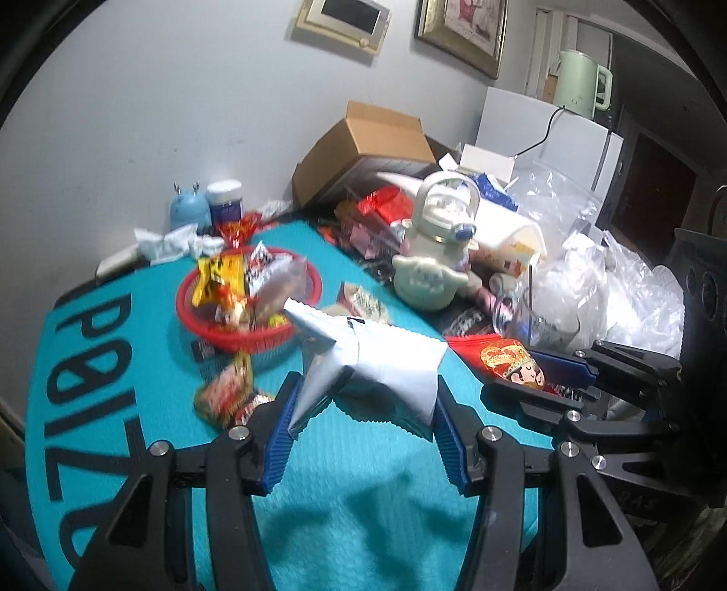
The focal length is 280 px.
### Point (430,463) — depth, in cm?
23.3 cm

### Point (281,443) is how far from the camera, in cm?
8.2 cm

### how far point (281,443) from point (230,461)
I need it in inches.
0.8 in

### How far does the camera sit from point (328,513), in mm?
189 mm

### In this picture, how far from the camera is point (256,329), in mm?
325 mm

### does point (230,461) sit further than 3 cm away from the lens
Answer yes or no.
yes

